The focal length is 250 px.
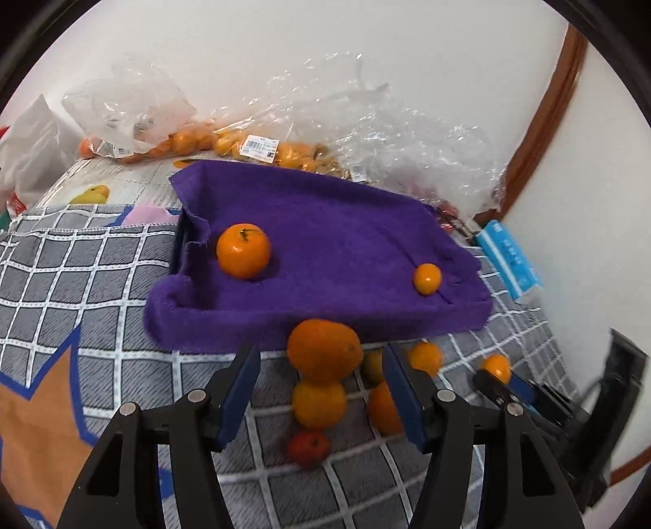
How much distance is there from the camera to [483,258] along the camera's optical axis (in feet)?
1.248

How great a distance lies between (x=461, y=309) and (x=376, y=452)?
0.157 m

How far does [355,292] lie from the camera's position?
0.738 ft

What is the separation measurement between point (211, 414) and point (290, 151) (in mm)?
357

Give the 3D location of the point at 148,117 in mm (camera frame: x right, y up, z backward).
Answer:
(-216, 206, -203)

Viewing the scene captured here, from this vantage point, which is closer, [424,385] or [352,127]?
[424,385]

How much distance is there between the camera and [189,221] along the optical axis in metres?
0.175

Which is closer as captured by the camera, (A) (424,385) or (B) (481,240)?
(A) (424,385)

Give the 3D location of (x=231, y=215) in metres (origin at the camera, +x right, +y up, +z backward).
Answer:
(-0.092, 0.070, -0.238)

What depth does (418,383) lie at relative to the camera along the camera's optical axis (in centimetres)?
7.7

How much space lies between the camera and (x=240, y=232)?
174mm

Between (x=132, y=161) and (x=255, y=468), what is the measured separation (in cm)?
38.2

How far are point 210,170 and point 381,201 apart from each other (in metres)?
0.235

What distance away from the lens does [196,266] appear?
0.161 m

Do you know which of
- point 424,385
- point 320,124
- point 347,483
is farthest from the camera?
point 320,124

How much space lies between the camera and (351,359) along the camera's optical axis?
0.128 meters

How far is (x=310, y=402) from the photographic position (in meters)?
0.128

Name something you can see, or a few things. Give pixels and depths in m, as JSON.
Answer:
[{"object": "blue tissue pack", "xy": [509, 256], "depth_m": 0.356}, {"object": "purple towel-lined tray", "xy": [326, 228], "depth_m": 0.278}, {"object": "small red fruit", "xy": [308, 448], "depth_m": 0.114}, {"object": "smaller orange", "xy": [427, 278], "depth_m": 0.246}]
